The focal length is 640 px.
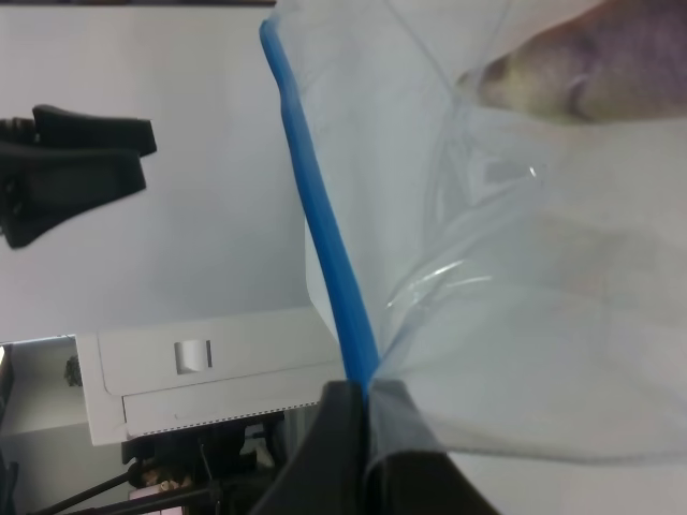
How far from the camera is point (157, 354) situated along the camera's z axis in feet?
3.941

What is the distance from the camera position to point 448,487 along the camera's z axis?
83 millimetres

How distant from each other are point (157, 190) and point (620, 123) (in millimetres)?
558

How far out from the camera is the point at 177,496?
134.2 cm

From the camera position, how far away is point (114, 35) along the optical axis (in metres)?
0.605

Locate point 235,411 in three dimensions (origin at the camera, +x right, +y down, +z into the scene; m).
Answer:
(-0.214, 0.303, 1.312)

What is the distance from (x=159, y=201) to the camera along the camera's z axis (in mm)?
711

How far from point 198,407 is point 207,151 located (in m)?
0.735

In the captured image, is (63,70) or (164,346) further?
(164,346)

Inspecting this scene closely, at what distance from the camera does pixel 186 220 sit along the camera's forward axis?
73.2cm

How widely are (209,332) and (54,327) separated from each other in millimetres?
429

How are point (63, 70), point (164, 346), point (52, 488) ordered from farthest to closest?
point (52, 488), point (164, 346), point (63, 70)

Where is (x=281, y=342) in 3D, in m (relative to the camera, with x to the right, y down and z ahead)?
(-0.114, 0.155, 1.235)

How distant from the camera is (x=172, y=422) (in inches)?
50.97

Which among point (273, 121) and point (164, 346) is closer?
point (273, 121)

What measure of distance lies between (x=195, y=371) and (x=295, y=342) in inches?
7.76

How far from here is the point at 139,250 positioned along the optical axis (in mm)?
740
